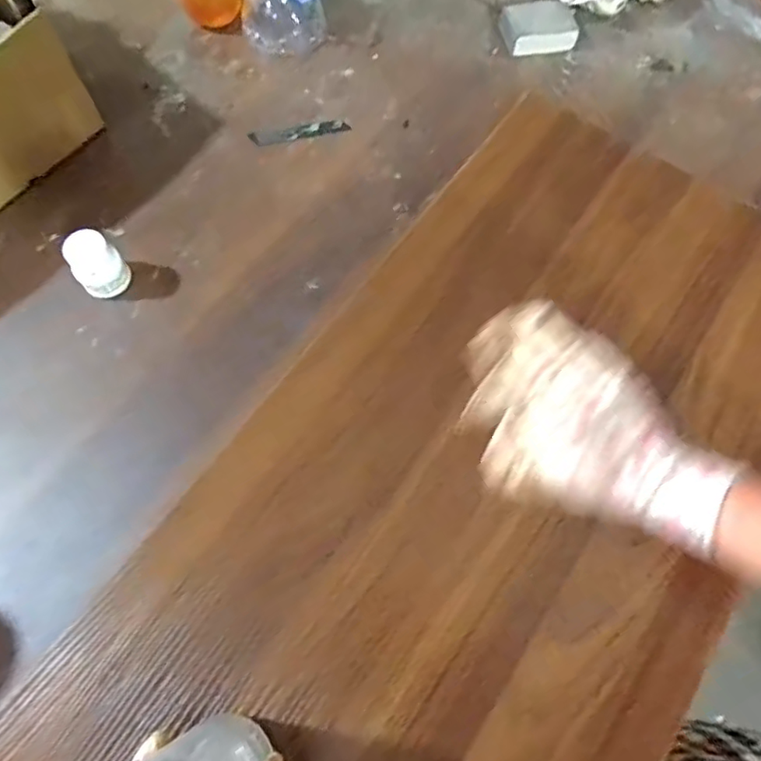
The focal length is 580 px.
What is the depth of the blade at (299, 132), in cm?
58.4
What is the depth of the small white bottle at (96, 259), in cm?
49.1
